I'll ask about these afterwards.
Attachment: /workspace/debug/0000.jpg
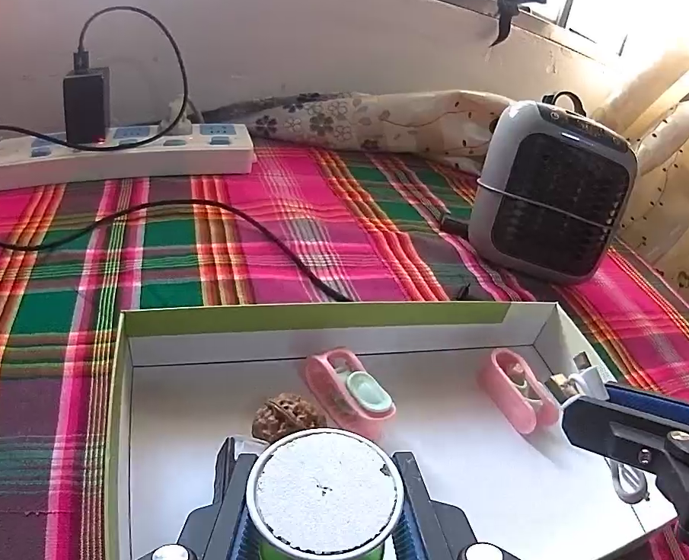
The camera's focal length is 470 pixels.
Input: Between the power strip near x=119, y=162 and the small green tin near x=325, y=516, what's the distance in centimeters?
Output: Approximately 36.7 centimetres.
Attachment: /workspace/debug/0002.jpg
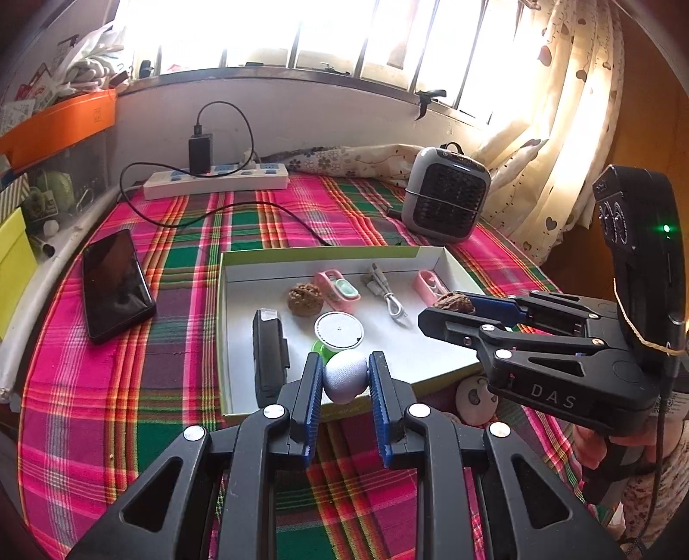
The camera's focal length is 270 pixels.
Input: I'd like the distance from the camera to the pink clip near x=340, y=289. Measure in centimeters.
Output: Around 22.3 centimetres.
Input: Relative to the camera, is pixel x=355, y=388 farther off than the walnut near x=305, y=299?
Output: No
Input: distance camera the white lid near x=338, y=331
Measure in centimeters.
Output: About 17.7 centimetres from the camera.
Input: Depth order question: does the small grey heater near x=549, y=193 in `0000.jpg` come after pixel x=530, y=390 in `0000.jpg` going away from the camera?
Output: Yes
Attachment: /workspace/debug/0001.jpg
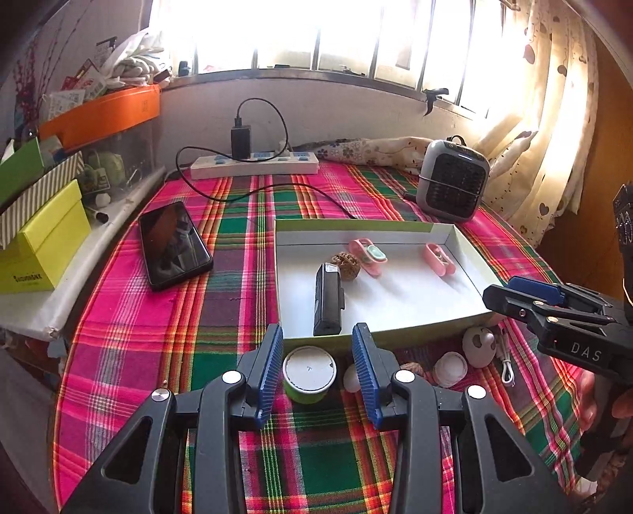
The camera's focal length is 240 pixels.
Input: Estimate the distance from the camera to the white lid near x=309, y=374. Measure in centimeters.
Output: Estimated at 14.2 centimetres.
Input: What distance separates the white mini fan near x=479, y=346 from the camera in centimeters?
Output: 17.7 centimetres or so.
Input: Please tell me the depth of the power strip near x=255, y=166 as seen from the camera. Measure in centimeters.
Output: Somewhere near 42.5 centimetres.
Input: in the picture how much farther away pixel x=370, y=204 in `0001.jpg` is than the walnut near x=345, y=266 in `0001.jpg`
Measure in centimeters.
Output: Looks like 15.0 centimetres.
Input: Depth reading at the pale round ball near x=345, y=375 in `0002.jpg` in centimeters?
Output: Estimated at 10.6 centimetres.
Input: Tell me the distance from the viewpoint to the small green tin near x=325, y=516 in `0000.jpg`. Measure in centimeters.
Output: Roughly 8.7 centimetres.
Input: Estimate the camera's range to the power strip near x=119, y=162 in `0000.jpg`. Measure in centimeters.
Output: Looks like 36.3 centimetres.
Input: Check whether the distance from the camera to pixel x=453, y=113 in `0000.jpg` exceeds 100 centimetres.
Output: No
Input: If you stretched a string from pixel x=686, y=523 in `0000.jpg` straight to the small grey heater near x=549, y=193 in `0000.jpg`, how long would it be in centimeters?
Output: Looks like 27.0 centimetres.
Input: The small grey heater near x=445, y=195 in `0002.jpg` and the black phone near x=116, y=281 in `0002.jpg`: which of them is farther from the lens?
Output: The small grey heater lies farther out.
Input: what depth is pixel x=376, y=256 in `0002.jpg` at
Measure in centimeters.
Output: Roughly 26.7 centimetres.
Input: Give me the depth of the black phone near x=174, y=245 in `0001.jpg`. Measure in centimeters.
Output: It's 24.7 centimetres away.
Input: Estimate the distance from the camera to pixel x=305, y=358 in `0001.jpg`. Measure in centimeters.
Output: 14.9 centimetres.
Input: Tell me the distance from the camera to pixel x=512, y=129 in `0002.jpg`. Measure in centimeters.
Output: 45.9 centimetres, roughly.
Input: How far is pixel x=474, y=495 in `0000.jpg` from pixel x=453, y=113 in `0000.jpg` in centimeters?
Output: It comes to 41.9 centimetres.
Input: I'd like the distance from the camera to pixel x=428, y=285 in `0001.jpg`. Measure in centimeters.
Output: Looks like 25.3 centimetres.
